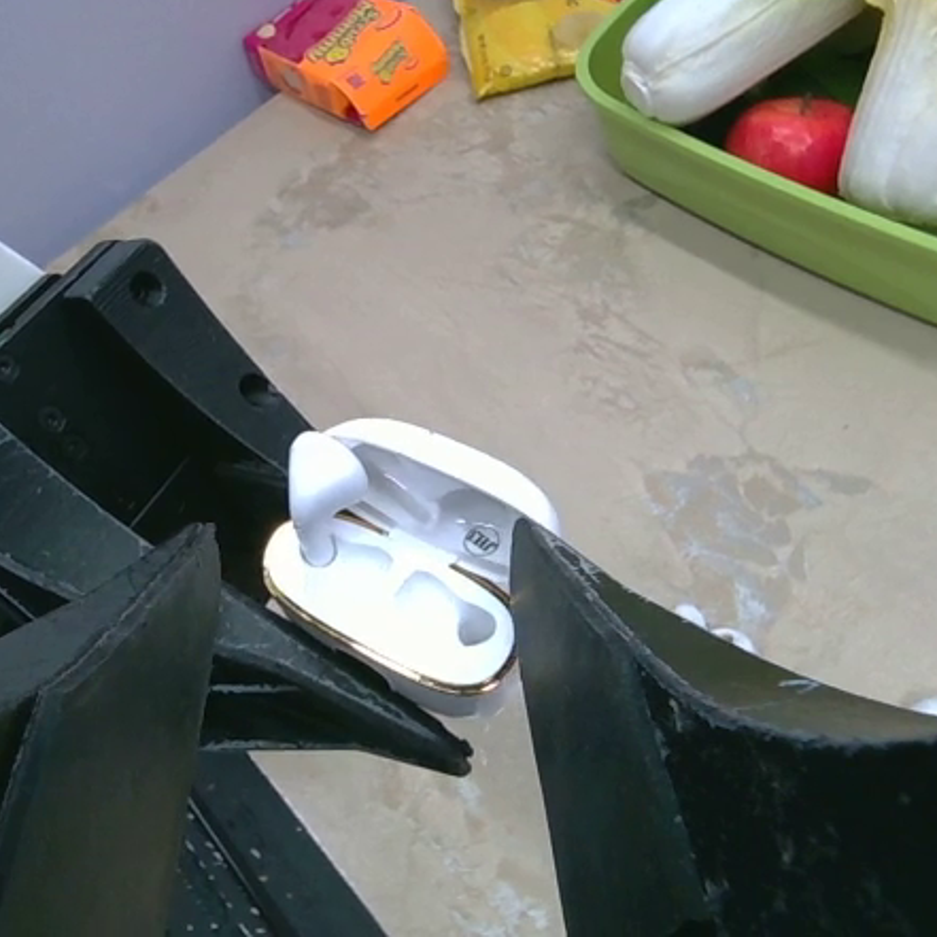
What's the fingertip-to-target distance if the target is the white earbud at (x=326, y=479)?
1.4 centimetres
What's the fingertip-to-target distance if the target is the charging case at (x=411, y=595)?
1.7 centimetres
